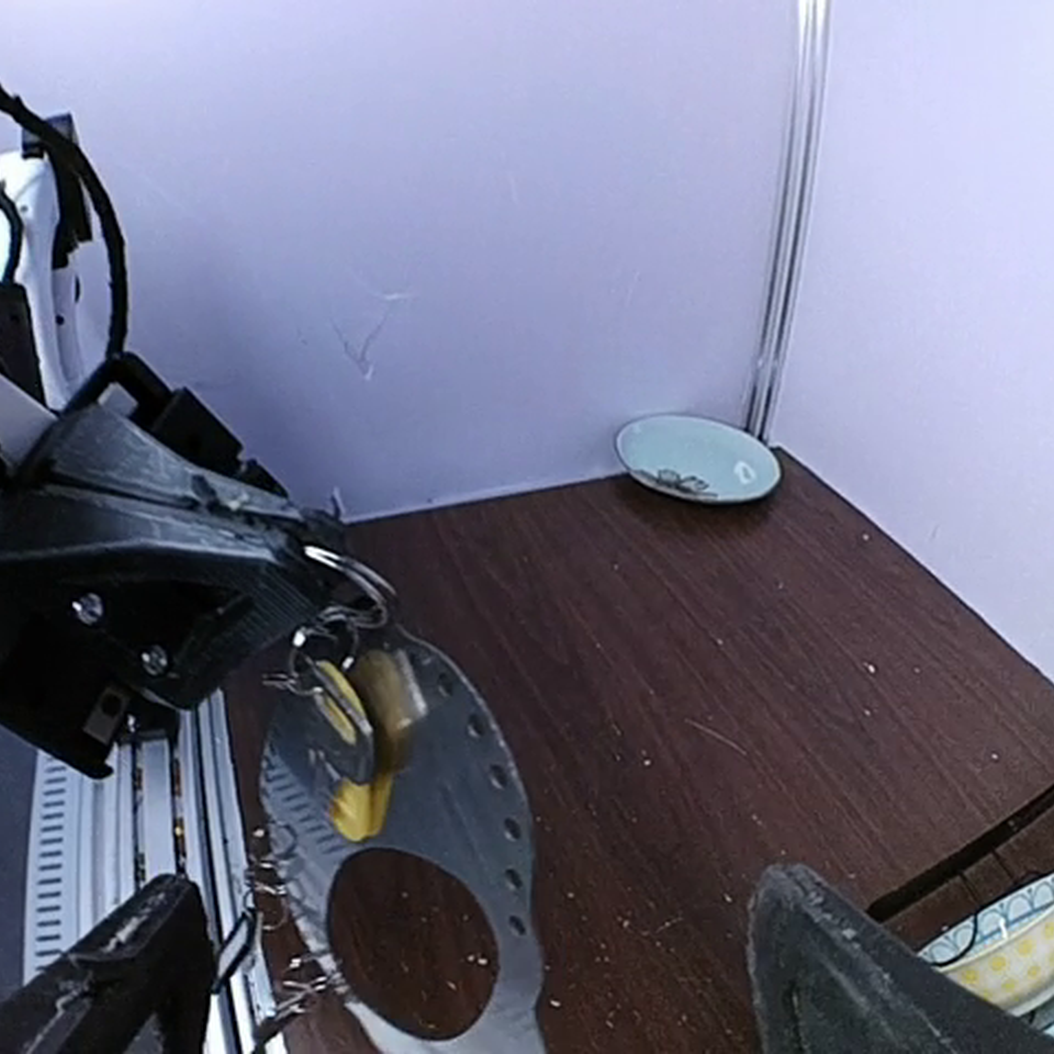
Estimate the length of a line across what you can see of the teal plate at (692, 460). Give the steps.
True span ≈ 19.4 cm
Edges: (618, 444), (780, 476)
Span in the image = √((780 − 618)² + (476 − 444)²) = 165 px
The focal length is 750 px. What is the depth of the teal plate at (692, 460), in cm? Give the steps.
Depth = focal length × true span / span in the image = 750 × 19.4 / 165 = 88.2 cm
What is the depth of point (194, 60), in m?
0.535
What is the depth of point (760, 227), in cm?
80.2
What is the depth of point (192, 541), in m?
0.127
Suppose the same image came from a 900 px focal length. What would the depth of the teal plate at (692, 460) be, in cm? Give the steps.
Depth = focal length × true span / span in the image = 900 × 19.4 / 165 = 105.8 cm
